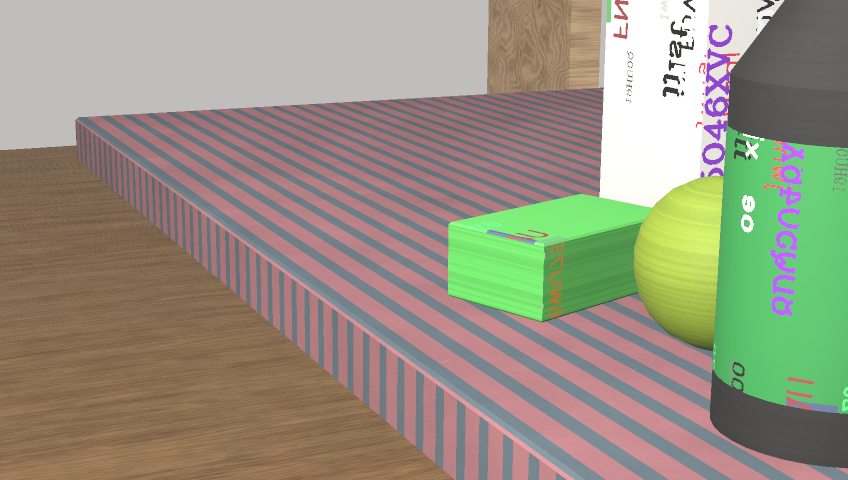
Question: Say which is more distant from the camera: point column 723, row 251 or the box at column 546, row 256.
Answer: Probably the box at column 546, row 256.

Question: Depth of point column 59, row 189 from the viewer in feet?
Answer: It's roughly 13.1ft from the lens.

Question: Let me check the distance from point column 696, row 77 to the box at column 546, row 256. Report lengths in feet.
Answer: roughly 0.3ft

